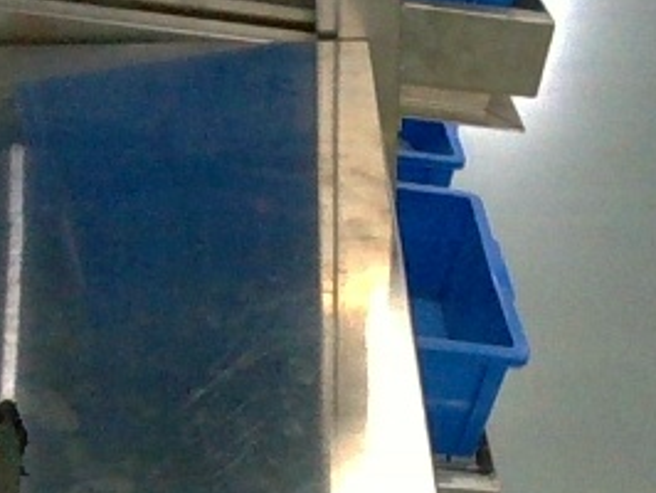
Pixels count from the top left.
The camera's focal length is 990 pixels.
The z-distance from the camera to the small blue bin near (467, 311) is 50.4 inches.
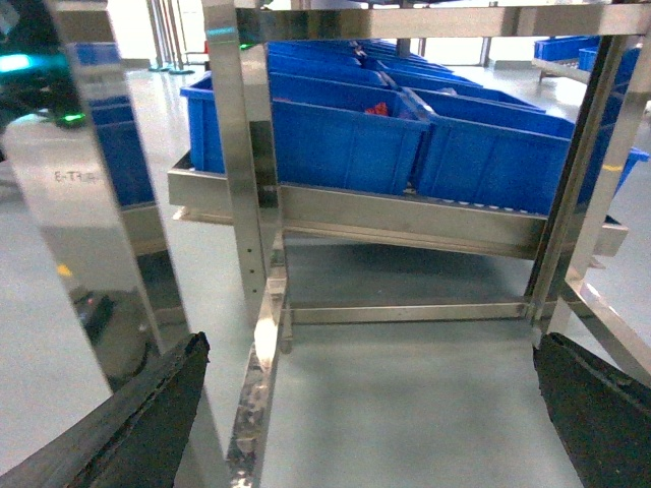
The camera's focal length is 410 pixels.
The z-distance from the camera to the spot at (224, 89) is 25.5 inches.
